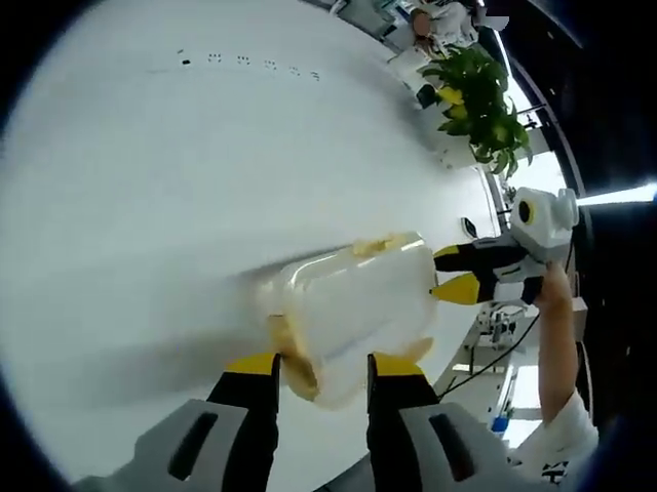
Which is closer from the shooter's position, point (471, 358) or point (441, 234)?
point (441, 234)

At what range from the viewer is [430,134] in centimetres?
46.6

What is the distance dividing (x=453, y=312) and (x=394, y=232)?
0.269m

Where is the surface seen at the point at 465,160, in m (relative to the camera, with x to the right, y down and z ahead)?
(0.363, -0.241, 0.434)

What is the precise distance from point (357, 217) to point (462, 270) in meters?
0.144

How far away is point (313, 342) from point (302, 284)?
3.5 centimetres

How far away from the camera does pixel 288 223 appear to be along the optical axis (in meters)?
0.206

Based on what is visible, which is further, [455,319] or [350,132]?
[455,319]

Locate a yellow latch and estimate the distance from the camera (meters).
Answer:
(293, 359), 0.118 meters

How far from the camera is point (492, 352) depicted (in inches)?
84.11

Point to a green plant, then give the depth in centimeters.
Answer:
(477,101), 30.1 centimeters

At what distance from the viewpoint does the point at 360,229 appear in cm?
26.4

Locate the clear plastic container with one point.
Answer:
[354,302]

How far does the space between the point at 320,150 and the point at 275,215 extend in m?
0.112

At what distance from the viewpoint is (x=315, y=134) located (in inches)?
9.69

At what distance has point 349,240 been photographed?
0.819 ft

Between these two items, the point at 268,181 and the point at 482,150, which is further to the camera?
the point at 482,150

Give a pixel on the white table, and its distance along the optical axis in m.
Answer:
(154, 205), 0.131 m

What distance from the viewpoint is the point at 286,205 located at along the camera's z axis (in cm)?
20.7

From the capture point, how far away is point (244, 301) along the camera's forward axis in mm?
169

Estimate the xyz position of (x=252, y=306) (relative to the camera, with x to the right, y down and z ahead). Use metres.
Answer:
(-0.061, 0.045, 0.171)
